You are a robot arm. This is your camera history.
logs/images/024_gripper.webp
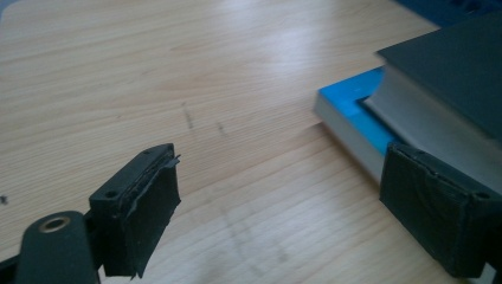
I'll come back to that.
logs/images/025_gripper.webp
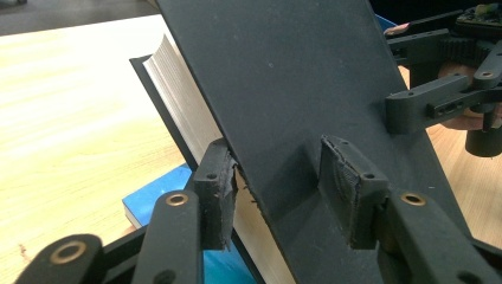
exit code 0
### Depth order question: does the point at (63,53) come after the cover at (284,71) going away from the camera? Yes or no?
yes

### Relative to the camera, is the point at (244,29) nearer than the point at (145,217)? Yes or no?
yes

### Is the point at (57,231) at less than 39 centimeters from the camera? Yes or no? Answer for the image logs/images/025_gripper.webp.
yes

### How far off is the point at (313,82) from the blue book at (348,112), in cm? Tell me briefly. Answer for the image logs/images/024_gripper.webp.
It's about 8.0 centimeters.

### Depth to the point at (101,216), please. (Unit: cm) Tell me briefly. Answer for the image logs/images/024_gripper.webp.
Maybe 6.3 centimeters.

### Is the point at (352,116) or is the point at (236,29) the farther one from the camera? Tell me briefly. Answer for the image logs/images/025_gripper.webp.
The point at (352,116) is more distant.

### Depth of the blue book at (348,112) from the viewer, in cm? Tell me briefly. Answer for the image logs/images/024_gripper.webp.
Around 16.2 centimeters.

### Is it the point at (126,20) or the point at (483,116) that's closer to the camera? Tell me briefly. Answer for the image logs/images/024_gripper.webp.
The point at (483,116) sits closer.

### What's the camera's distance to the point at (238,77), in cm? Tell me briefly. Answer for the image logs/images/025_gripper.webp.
9.9 centimeters or so.

